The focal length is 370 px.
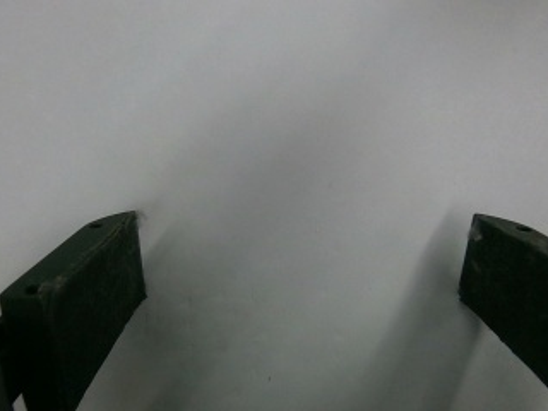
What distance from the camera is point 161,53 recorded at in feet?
0.395

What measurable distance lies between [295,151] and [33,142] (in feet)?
0.259

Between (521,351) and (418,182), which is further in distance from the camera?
(418,182)

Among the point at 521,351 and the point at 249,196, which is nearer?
the point at 521,351

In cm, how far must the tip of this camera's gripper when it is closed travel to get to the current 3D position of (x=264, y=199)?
1.6

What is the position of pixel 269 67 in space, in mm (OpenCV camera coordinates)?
(-1, -44, 120)

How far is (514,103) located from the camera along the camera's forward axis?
0.117 m

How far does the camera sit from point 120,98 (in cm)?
11.5

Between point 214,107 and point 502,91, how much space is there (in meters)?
0.091

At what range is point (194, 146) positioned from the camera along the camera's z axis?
111 mm

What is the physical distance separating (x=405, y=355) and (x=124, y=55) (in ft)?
0.402

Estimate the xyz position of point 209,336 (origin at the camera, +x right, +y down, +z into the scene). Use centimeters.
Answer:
(-1.7, 3.4, 9.5)

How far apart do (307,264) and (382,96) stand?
0.058 meters

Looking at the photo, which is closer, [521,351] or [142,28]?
[521,351]

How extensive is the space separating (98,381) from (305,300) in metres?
0.056

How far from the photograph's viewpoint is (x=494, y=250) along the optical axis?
0.079 meters

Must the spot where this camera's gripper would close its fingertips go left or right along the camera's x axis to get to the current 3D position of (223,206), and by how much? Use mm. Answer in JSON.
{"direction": "left", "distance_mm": 22}

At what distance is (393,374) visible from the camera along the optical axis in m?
0.093

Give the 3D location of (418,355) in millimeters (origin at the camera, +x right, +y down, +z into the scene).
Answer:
(37, 38, 95)

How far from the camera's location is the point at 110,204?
0.345ft

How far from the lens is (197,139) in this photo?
112mm

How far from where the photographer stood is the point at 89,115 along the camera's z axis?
113mm

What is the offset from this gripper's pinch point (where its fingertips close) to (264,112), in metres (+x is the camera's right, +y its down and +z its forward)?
(-0.011, -0.036, 0.001)

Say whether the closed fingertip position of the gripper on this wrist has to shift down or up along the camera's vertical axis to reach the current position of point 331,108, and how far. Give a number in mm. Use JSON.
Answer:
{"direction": "up", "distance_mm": 38}
